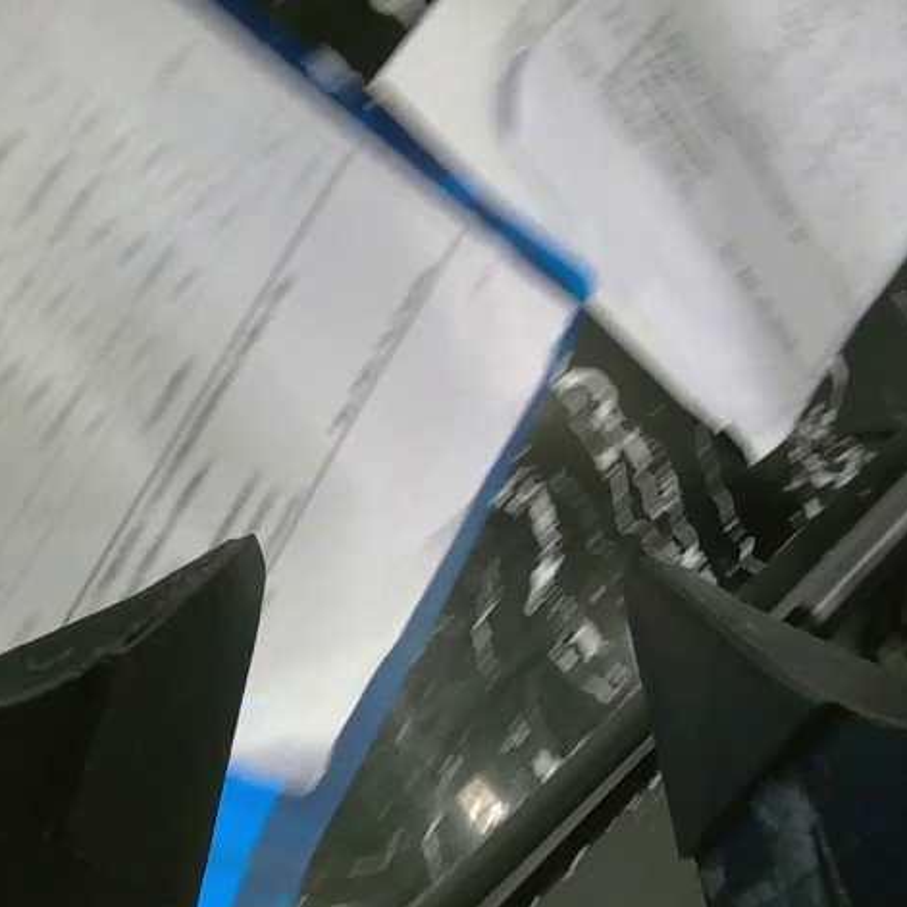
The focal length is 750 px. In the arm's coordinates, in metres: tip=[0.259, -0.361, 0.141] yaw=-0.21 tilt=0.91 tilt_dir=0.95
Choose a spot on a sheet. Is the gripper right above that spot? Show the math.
Sheet: at (156, 316)
Spot straight below the gripper: (286, 506)
Offset right in the image ≈ -0.042 m
Offset up in the image ≈ 0.062 m
Image right, in the arm's axes = (cos(yaw), sin(yaw)) = (cos(-0.21), sin(-0.21)) = (0.978, -0.208)
Image up, in the arm's axes = (-sin(yaw), cos(yaw)) = (0.208, 0.978)
Move = offset right × image right + offset up × image up = -0.042 × (0.978, -0.208) + 0.062 × (0.208, 0.978) = (-0.028, 0.069) m
New position = tip + move = (0.259, -0.361) + (-0.028, 0.069) = (0.231, -0.292) m
Length of the move = √((-0.028)² + 0.069²) = 0.074 m
Lined up (within 0.02 m)? 0.074 ≥ 0.02, so no
